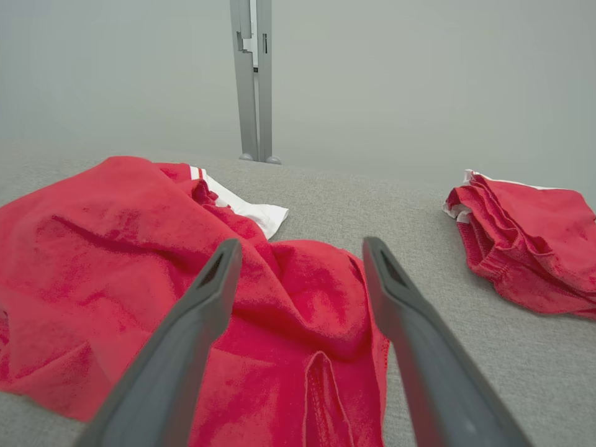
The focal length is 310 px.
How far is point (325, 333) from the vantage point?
177 millimetres

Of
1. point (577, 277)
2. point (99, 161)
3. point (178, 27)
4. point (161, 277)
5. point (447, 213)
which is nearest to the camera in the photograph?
point (161, 277)

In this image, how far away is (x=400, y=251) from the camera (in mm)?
287

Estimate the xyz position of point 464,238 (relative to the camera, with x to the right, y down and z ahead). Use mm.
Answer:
(164, 15, 305)

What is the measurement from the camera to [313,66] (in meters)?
0.621

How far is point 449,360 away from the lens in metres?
0.065

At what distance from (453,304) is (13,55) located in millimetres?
1084

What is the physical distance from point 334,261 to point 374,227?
0.132 metres

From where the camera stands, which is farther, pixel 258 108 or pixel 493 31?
pixel 258 108

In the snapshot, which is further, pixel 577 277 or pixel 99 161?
pixel 99 161

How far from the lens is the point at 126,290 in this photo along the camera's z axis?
0.633 feet

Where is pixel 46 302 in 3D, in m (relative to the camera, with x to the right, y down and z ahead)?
(-0.161, 0.051, 0.186)

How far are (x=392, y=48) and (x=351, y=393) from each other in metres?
0.607

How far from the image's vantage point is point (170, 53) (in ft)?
2.145

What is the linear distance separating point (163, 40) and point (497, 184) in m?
0.690

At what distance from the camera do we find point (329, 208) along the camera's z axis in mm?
342

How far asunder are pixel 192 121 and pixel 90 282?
0.620 m

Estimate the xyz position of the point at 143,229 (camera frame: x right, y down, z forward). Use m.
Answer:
(-0.105, 0.004, 0.203)

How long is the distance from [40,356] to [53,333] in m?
0.013

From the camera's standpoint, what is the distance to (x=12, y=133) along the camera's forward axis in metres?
0.853

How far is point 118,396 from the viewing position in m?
0.056

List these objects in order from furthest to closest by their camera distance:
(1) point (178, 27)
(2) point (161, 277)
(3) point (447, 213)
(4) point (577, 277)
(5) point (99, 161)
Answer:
(1) point (178, 27) > (5) point (99, 161) > (3) point (447, 213) > (4) point (577, 277) > (2) point (161, 277)

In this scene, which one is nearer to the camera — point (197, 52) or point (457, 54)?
point (457, 54)
